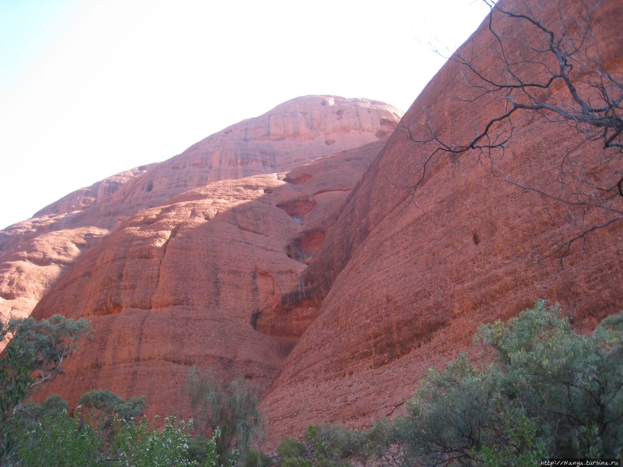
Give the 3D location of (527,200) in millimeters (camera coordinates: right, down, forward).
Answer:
(7054, -1087, 17531)

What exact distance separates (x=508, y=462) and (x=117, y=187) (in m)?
68.5

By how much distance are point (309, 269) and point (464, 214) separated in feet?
42.5

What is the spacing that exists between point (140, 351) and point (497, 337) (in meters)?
19.7

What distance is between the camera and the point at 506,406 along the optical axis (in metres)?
8.48

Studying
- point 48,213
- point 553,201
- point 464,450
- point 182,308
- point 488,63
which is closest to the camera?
point 464,450

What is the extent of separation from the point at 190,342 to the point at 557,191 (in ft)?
60.3

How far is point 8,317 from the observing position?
3388 centimetres

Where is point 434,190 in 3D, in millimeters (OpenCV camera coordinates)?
(5010, -1756, 21922)

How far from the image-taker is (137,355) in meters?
26.2

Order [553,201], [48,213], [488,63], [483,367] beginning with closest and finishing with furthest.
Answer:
[483,367]
[553,201]
[488,63]
[48,213]

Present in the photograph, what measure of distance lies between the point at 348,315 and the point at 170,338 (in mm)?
10318

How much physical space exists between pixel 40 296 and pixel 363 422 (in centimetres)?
3099

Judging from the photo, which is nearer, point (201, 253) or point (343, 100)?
point (201, 253)

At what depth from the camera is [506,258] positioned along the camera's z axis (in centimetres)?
1700

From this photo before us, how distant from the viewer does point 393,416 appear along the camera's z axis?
15.0 m

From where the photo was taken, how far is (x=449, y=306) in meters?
17.6

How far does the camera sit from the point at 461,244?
18797 millimetres

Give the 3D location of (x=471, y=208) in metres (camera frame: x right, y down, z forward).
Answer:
(5.77, -0.90, 19.41)

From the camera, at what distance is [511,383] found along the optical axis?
9.12 meters

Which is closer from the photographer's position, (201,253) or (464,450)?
(464,450)

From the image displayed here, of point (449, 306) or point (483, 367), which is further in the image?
point (449, 306)

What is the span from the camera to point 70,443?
9500 millimetres
